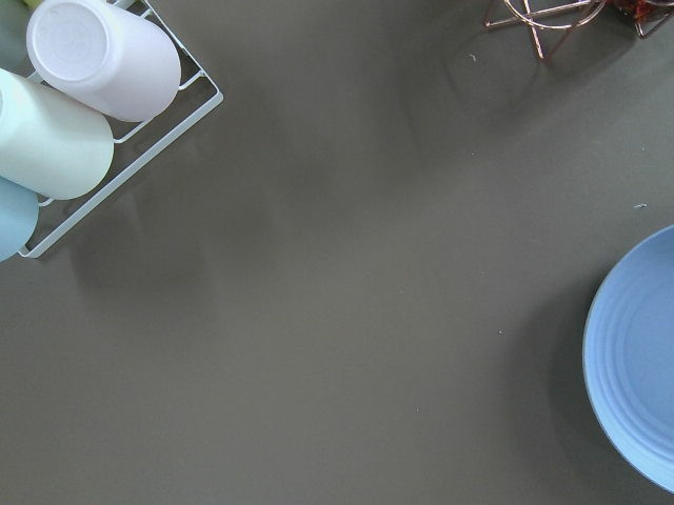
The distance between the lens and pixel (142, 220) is 44.0 cm.
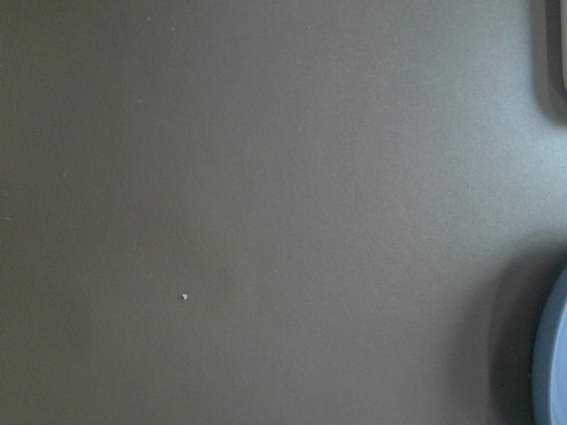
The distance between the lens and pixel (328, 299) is 22.9 cm.
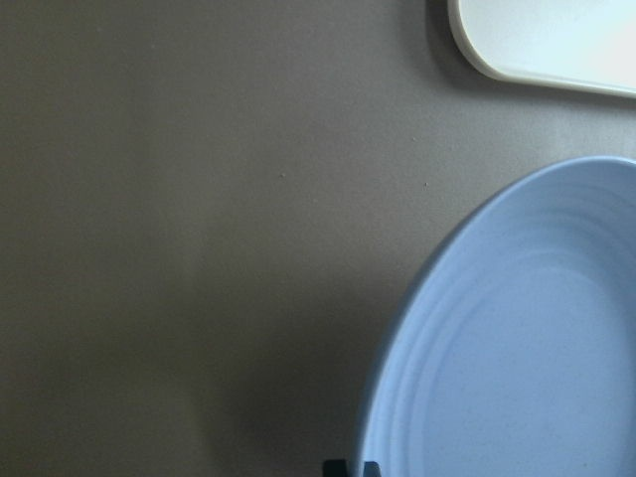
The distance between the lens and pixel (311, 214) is 20.6 cm.
